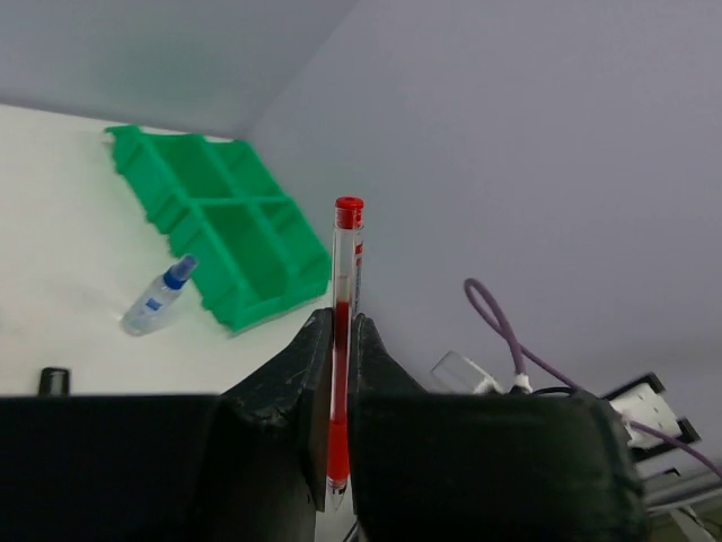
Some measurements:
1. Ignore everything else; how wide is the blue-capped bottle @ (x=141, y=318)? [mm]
28 millimetres
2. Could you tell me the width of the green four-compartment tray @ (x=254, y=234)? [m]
0.330 metres
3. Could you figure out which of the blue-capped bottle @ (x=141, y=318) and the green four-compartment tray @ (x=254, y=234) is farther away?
The green four-compartment tray
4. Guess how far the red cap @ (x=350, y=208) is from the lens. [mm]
123 millimetres
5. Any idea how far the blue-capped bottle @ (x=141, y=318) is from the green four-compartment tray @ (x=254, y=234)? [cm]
23.9 centimetres
